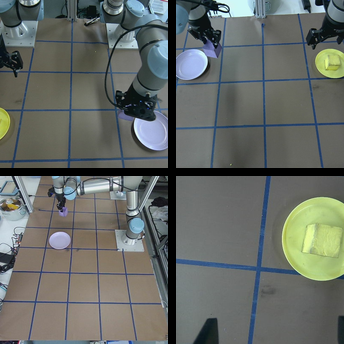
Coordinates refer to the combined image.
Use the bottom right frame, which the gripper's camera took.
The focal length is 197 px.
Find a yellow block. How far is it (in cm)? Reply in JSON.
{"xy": [322, 240], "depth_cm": 38.9}
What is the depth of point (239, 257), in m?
0.434
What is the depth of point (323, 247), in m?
0.390
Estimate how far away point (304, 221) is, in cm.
44.5
